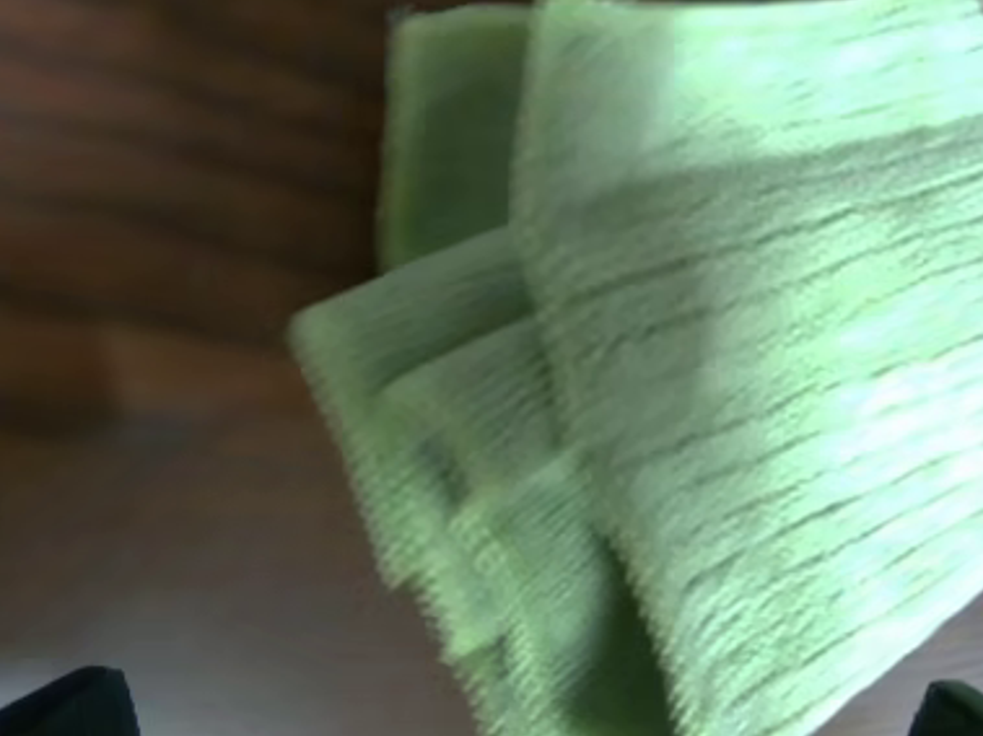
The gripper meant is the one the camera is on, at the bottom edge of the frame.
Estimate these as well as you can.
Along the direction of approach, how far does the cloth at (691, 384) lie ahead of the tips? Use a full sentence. In the pointing direction, the distance still to close between the jaws and the cloth at (691, 384) is 2 inches.
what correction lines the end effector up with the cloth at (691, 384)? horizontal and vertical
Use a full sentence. To center the cloth at (691, 384) on the tool axis, the gripper moves 1 inch right and 1 inch up.
